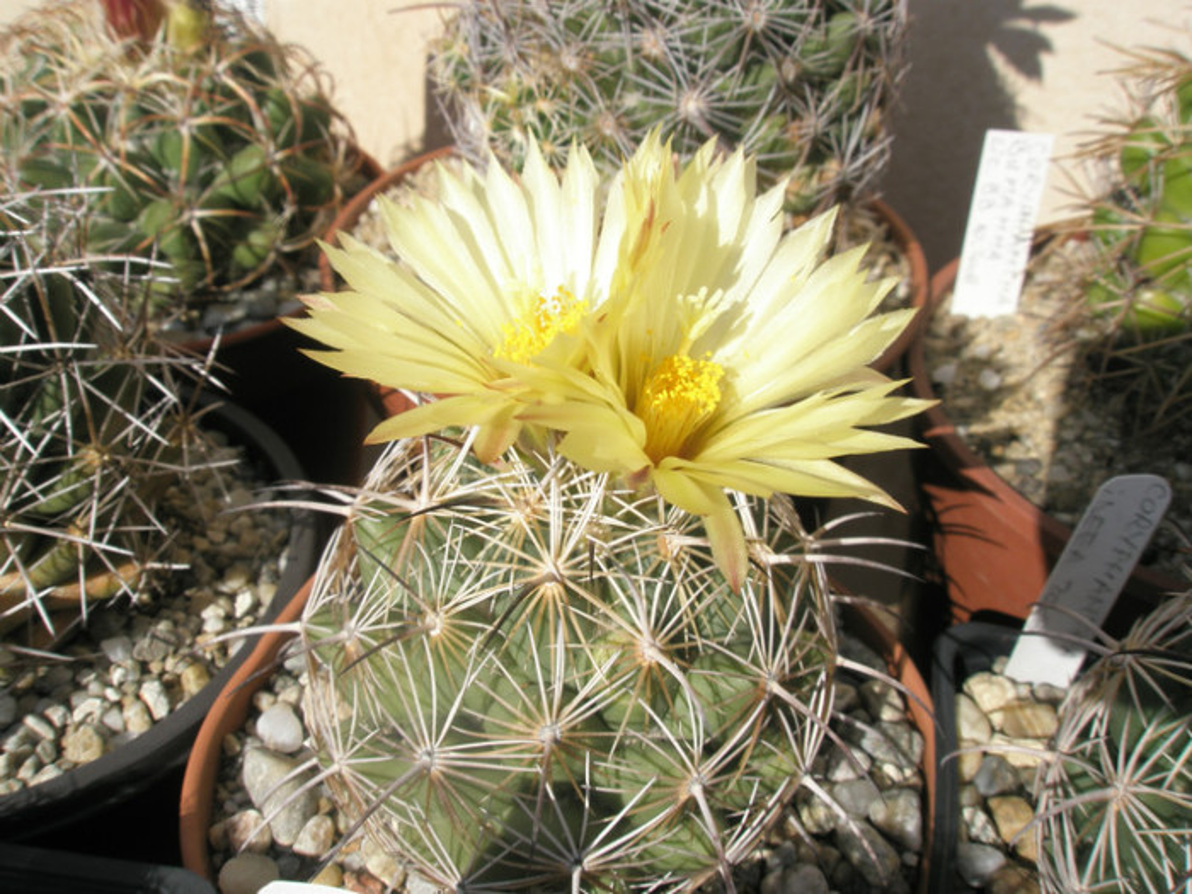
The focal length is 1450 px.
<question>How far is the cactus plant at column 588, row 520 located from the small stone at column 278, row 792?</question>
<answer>approximately 7.7 cm</answer>
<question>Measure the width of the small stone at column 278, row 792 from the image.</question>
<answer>approximately 0.9 cm</answer>
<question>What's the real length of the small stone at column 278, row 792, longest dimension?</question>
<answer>approximately 1.4 cm</answer>
